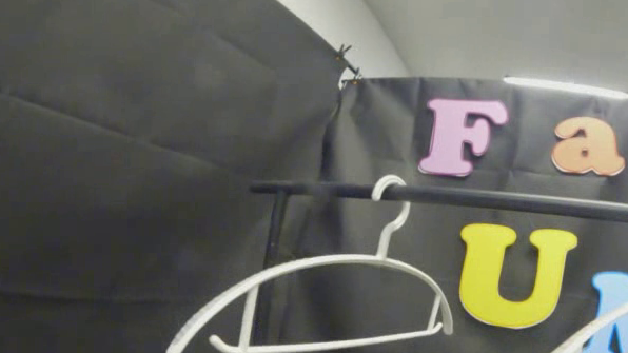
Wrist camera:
Input: Camera distance of point [295, 100] in cm? No need to be exact. Answer in JSON.
Output: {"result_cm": 124}
Input: Is the distance from the camera to point [270, 99] greater than the distance to point [223, 116]? Answer in JSON.
Output: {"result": true}
Input: how far away is point [391, 11] from point [295, 100]
(Unit: cm) No need to be exact. Answer in JSON.
Output: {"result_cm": 153}
Input: Who's closer to the camera, point [391, 11] or point [556, 110]? Answer in JSON.
Output: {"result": "point [556, 110]"}
Input: Am I right that point [105, 350] is closer to the camera than point [534, 50], or not? Answer in JSON.
Output: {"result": true}
Input: How far apart are point [223, 116] and point [556, 110] in real space, point to point in cm? No need to be exact. Answer in JSON.
Output: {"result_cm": 110}
